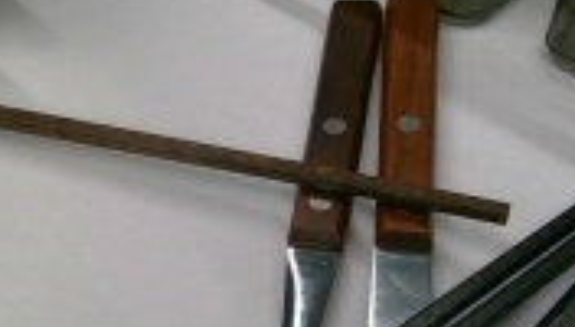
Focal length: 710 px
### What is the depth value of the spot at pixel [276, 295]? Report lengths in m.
0.163 meters

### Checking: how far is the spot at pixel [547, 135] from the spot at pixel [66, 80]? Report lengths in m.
0.144 meters

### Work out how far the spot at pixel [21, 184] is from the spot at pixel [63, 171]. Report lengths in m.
0.012 meters

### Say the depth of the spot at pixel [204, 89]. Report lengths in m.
0.218 meters

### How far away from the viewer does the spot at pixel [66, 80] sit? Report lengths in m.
0.225 meters

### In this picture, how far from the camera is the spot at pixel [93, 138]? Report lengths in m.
0.196 meters

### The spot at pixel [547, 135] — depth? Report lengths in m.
0.199 meters

